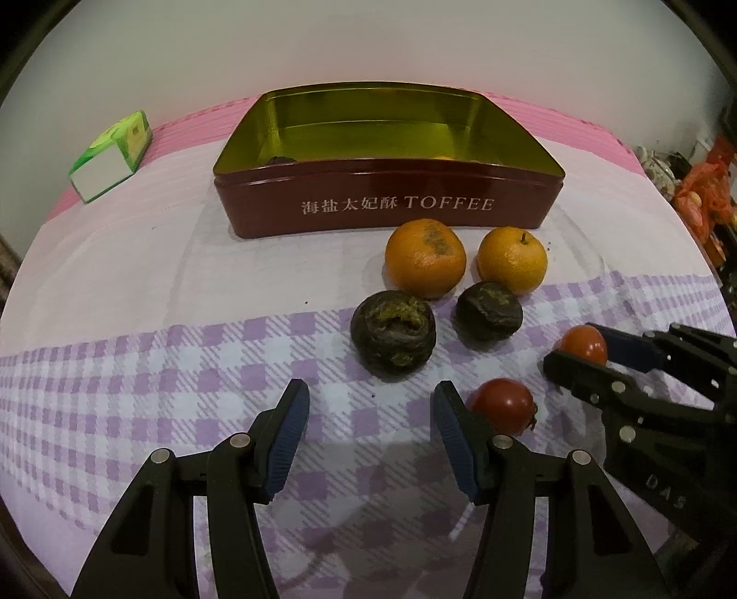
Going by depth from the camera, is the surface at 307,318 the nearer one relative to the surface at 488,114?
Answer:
Yes
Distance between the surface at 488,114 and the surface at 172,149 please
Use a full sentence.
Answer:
The straight-line distance between the surface at 488,114 and the surface at 172,149 is 15.1 inches.
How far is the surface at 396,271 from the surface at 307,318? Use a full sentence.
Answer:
A straight line from the surface at 396,271 to the surface at 307,318 would be 2.0 inches long.
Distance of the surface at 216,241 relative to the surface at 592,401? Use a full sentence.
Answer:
As the crow flies, the surface at 592,401 to the surface at 216,241 is 9.3 inches.
